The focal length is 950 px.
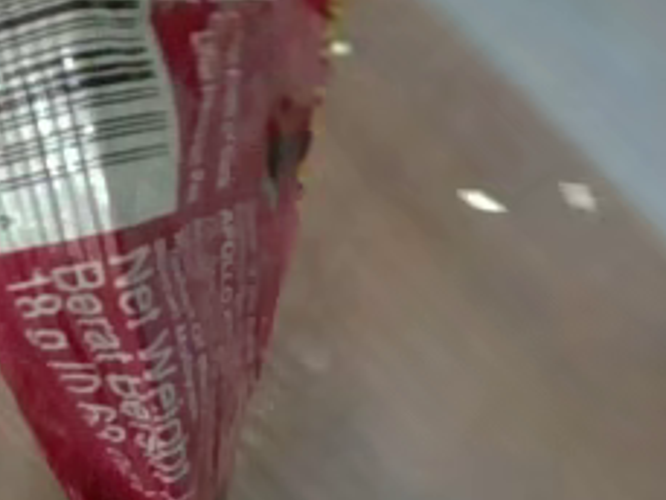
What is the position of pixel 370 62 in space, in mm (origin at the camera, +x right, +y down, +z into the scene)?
(8, -42, 216)

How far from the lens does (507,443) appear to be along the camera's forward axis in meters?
0.215

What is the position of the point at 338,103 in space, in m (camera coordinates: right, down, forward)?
(0.000, -0.033, 0.215)

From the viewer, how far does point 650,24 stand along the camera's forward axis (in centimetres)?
22.3

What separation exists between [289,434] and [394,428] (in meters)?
0.023

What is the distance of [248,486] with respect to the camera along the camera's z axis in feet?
0.682

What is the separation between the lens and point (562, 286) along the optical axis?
21.8 cm

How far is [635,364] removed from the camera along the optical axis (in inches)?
8.62

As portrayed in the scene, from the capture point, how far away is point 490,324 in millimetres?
216

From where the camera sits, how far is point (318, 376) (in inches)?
8.32

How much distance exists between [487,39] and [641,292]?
0.215 ft

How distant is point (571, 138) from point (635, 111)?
15 mm

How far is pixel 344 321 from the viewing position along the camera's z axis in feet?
0.698

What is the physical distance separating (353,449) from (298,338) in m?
0.027

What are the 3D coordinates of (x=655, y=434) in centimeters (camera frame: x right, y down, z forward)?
(6.9, 4.0, 21.9)

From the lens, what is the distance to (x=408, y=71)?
0.217m
